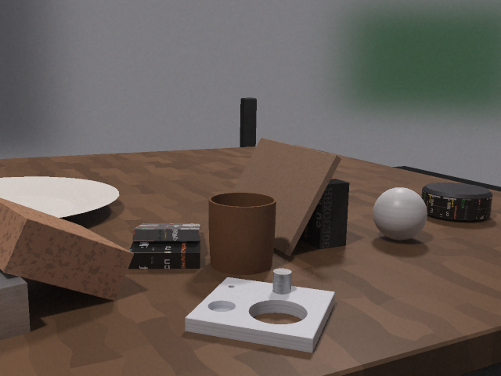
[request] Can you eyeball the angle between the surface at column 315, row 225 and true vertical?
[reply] 0 degrees
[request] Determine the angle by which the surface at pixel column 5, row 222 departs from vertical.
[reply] 27 degrees
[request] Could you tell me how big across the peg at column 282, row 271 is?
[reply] 1.4 cm
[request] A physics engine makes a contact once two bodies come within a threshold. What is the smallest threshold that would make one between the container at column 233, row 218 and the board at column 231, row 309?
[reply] 3.2 cm
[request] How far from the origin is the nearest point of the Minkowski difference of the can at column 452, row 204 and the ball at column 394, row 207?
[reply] 8.3 cm
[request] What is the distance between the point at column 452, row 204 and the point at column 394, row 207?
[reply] 14.0 cm
